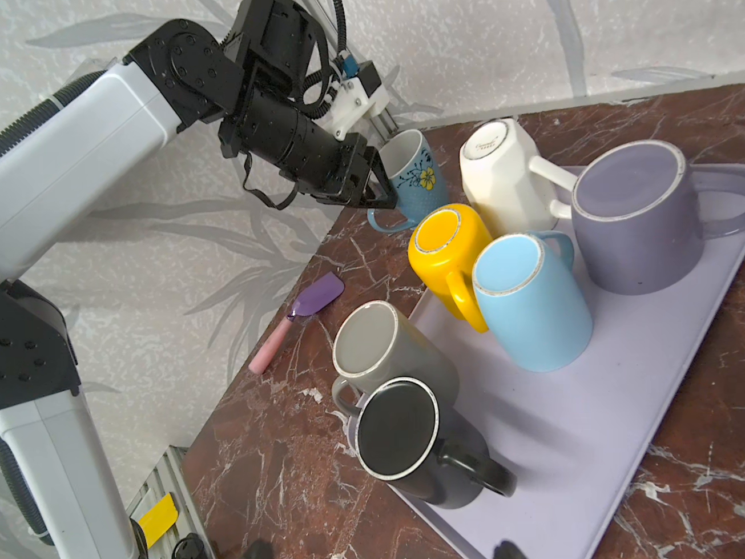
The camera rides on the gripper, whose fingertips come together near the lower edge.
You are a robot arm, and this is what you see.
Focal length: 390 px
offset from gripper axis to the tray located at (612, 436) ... Right 0.188 m, down 0.112 m.
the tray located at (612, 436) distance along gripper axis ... 0.171 m.
